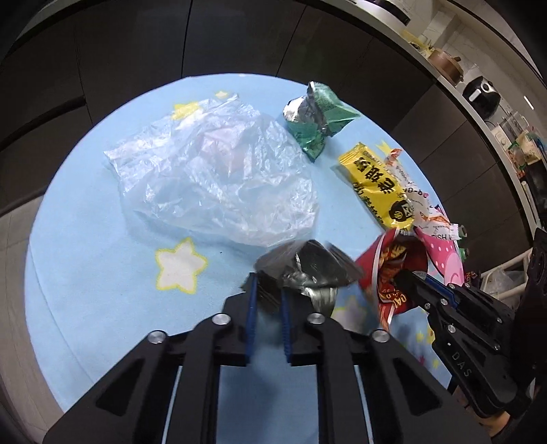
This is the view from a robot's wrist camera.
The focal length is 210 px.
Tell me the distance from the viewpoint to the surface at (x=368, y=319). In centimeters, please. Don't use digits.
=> Sixteen centimetres
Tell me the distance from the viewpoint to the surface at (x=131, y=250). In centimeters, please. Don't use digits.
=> Thirteen centimetres
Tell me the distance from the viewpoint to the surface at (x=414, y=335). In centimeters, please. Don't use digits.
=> Sixteen centimetres
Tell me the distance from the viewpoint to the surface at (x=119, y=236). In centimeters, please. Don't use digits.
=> Thirteen centimetres
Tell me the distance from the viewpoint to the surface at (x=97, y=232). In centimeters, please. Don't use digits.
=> Twelve centimetres
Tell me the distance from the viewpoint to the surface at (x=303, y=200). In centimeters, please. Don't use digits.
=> Fifteen centimetres
